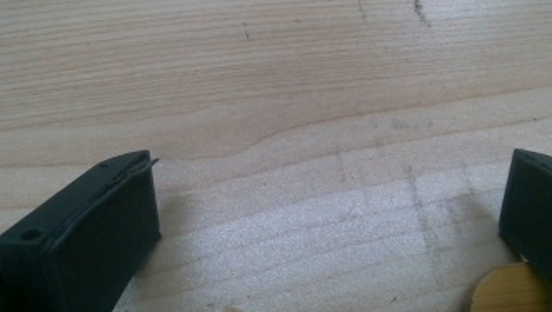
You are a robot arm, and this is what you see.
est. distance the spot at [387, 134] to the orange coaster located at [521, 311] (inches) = 2
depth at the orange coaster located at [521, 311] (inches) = 3
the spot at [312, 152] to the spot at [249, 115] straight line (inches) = 1
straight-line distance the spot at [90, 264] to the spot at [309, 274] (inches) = 2
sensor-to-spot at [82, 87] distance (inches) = 5
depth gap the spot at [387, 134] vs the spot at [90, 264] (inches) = 2
